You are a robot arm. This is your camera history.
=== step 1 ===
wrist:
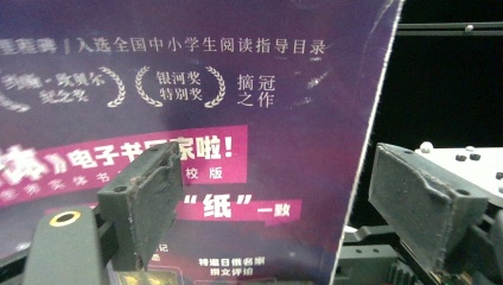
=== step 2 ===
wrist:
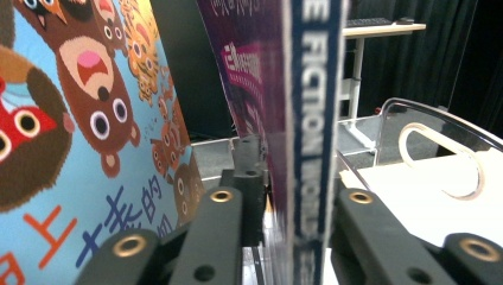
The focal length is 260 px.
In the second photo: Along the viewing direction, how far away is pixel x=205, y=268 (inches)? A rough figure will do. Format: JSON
{"answer_in": 2}

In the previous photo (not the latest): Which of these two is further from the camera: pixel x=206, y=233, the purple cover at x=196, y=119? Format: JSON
{"answer": "pixel x=206, y=233"}

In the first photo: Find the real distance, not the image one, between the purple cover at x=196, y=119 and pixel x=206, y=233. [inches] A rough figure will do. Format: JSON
{"answer_in": 3}

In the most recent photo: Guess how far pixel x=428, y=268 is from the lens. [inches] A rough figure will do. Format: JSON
{"answer_in": 2}

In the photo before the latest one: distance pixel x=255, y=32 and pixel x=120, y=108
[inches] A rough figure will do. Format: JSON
{"answer_in": 3}

